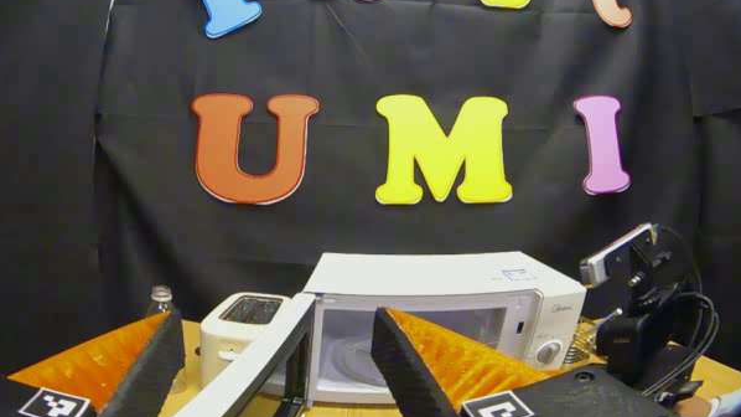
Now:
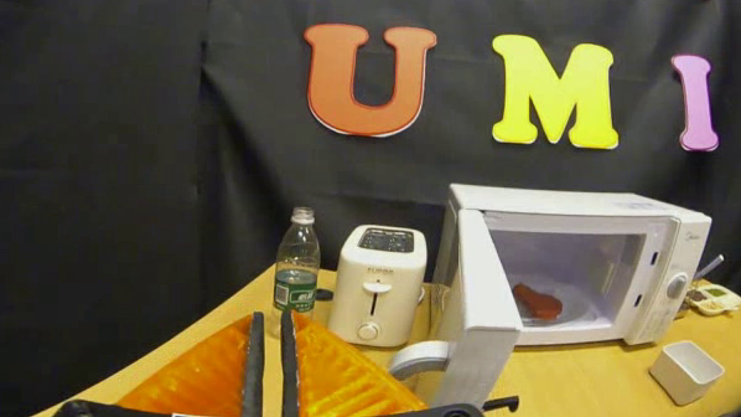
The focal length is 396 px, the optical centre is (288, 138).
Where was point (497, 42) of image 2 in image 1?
[382, 104]
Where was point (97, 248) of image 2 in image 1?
[9, 308]
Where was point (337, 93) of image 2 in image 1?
[223, 163]
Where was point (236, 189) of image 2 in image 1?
[133, 252]
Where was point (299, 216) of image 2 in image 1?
[156, 294]
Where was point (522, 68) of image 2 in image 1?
[406, 129]
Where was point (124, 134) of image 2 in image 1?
[24, 205]
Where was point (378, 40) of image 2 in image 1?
[262, 109]
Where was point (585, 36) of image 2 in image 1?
[478, 88]
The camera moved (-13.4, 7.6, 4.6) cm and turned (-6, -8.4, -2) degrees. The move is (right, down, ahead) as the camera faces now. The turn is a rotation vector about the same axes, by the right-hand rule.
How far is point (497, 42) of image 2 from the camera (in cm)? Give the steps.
Match in image 1: (382, 104)
Lens distortion: too large to triangulate
Depth ≈ 81.9 cm
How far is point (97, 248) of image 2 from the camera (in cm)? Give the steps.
Match in image 1: (9, 308)
Lens distortion: too large to triangulate
Depth ≈ 71.5 cm
